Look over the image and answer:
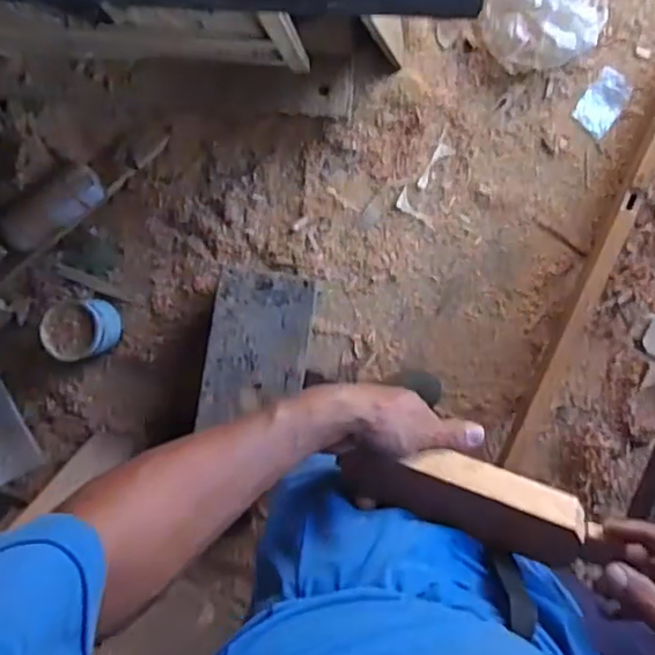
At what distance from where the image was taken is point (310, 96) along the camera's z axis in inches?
48.13

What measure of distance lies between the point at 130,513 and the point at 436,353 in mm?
1017

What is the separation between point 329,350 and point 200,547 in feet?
3.088

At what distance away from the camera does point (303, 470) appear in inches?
22.91

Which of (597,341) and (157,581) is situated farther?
(597,341)

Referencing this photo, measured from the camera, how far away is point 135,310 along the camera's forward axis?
138.0 centimetres

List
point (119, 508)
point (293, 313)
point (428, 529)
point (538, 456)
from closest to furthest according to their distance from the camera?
point (119, 508)
point (428, 529)
point (293, 313)
point (538, 456)

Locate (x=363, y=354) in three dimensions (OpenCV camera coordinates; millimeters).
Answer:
(76, 55, 1355)

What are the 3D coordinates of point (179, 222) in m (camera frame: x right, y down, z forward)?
(-0.305, -0.218, 1.363)

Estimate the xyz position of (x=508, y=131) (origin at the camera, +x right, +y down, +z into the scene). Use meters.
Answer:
(0.376, -0.407, 1.319)

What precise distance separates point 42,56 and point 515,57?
90.7cm

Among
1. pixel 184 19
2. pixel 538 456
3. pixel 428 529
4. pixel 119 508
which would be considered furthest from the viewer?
pixel 538 456

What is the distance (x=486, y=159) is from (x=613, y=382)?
530mm

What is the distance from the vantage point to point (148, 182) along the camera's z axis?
1345 mm

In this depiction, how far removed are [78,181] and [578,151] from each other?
1019mm

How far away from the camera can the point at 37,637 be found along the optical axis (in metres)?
0.257

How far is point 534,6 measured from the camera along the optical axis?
1230mm

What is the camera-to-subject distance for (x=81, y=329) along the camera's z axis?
128.0cm

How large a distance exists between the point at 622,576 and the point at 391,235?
3.151 ft

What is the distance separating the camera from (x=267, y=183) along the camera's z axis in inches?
52.91

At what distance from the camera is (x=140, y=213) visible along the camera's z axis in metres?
1.362

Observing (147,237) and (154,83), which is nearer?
(154,83)

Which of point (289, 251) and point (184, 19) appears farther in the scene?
point (289, 251)
